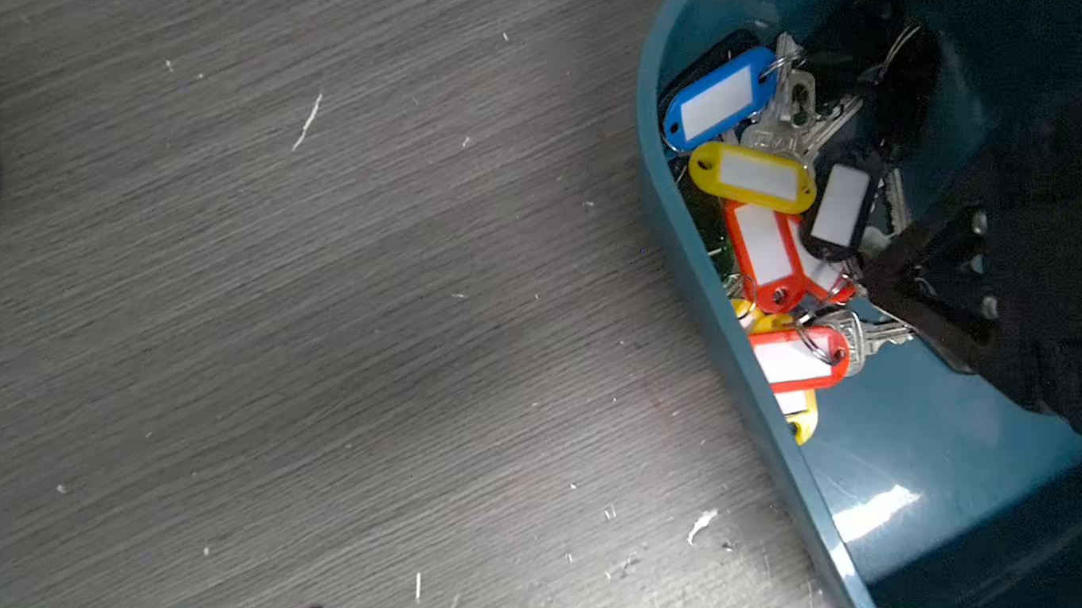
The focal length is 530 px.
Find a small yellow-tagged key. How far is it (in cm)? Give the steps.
Location: (735, 173)
Endpoints: (690, 162), (816, 193)
Span in pixels = √((816 - 690)² + (193 - 162)²) = 130 px
Actual span ≈ 4.9 cm
Depth = focal length · actual span / span in pixels = 530 · 4.9 / 130 = 20.0 cm
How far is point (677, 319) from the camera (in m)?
0.212
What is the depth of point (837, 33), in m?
0.204
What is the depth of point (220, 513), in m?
0.203
